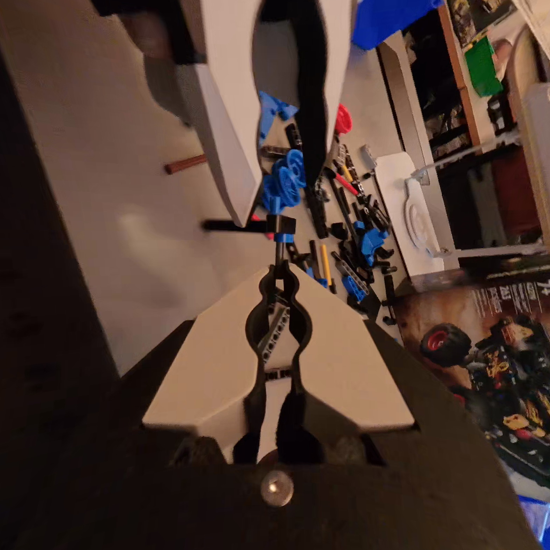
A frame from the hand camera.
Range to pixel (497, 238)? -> around 1220 mm
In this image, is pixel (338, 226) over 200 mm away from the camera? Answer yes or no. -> yes
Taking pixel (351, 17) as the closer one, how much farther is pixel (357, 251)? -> around 171 mm
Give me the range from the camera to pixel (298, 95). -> around 144 mm
